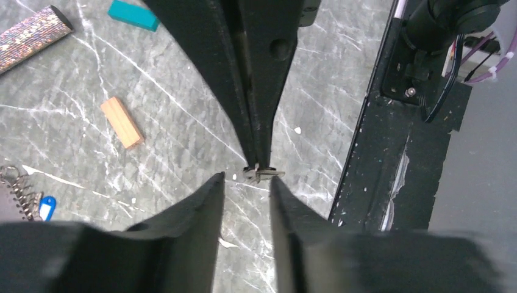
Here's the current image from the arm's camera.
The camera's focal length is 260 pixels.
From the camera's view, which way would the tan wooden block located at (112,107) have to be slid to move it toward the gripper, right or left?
right
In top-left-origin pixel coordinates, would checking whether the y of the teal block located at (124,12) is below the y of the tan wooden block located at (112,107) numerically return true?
yes
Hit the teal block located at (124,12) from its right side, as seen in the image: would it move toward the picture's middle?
no
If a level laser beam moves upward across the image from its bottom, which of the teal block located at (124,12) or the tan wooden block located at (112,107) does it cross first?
the tan wooden block
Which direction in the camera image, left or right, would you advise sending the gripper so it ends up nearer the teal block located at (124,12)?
left
